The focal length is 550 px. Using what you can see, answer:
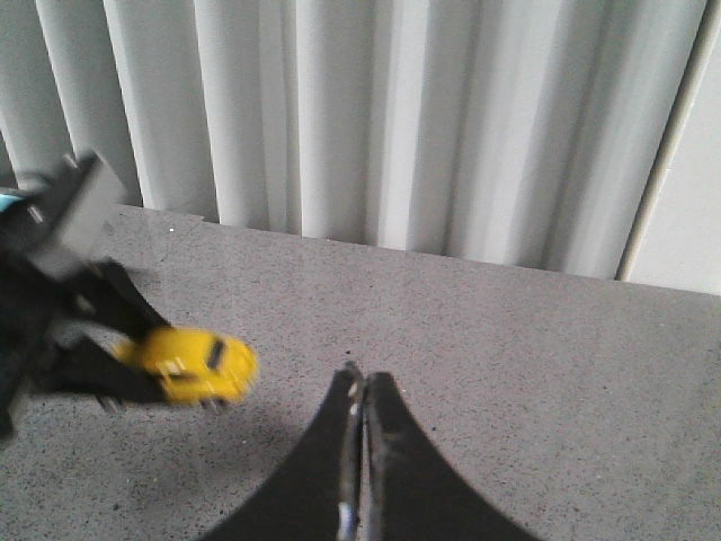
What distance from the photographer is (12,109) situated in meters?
0.775

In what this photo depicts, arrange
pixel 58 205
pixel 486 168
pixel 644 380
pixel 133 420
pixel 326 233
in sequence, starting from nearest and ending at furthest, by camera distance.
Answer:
pixel 58 205 < pixel 133 420 < pixel 644 380 < pixel 486 168 < pixel 326 233

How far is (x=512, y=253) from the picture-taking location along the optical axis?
27.48 inches

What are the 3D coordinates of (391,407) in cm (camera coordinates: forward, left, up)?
(9.4, -0.5, -2.5)

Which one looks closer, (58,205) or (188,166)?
(58,205)

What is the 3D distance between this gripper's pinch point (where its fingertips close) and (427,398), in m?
0.409

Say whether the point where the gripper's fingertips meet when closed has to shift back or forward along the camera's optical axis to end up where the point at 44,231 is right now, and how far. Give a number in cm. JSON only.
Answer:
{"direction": "forward", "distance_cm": 14.6}

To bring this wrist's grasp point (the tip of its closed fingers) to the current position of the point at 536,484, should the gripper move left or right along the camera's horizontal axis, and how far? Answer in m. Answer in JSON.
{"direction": "right", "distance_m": 0.136}

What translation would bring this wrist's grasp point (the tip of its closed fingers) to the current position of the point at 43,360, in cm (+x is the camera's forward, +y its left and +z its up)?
(16.5, 16.4, -2.0)

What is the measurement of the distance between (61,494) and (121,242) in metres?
0.369

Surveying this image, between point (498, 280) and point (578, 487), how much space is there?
0.281m

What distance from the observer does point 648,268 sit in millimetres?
662

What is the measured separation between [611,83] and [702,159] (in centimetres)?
12.2

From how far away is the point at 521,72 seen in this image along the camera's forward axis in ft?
1.936

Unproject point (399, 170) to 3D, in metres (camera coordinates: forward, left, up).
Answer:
(0.672, -0.042, 0.107)

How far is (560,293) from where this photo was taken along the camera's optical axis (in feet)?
2.147

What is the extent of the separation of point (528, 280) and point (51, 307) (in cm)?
52.9

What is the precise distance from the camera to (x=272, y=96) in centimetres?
68.7

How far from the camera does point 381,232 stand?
73.6 cm

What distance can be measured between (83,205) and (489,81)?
1.563 feet

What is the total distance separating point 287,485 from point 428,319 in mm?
540

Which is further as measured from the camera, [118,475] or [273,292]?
[273,292]

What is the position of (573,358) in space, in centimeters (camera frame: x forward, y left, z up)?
(56.0, -21.1, -10.1)

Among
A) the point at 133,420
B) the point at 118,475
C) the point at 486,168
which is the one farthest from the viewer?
the point at 486,168

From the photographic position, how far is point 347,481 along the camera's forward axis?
0.074 metres

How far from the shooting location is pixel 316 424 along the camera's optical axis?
0.089 metres
